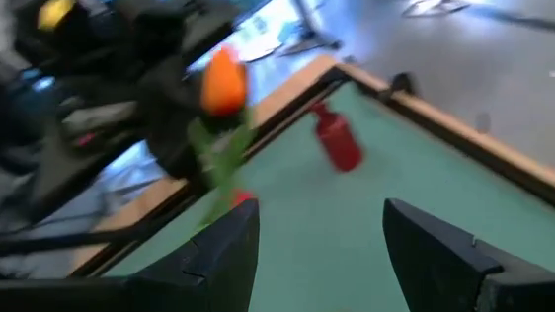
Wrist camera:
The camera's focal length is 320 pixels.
**Question:** I need to know: is the surface at (x=219, y=31) over 6.4 feet from the camera? (yes/no)
**Answer:** No.

**Question:** what is distance of the surface at (x=507, y=112) to the camera
I need it in feet. No need to be exact. Write numbers in words.
**Answer:** Five feet.

**Question:** Could you check which is nearer to the camera, the surface at (x=74, y=219) or the surface at (x=518, y=160)?
**Answer:** The surface at (x=518, y=160).

**Question:** What's the 3D distance the surface at (x=507, y=112) to the surface at (x=19, y=103) in feet? No need to be exact. Write numbers in words.
**Answer:** Eight feet.

**Question:** What's the camera's distance to the surface at (x=19, y=103) in feet? No need to be exact. Write numbers in words.
**Answer:** Six feet.

**Question:** From the viewpoint of this shot, is the surface at (x=43, y=269) under 20 feet away? (yes/no)
**Answer:** Yes.

**Question:** the depth at the surface at (x=240, y=184) in feet? No need to be exact. Write numbers in words.
**Answer:** Two feet.

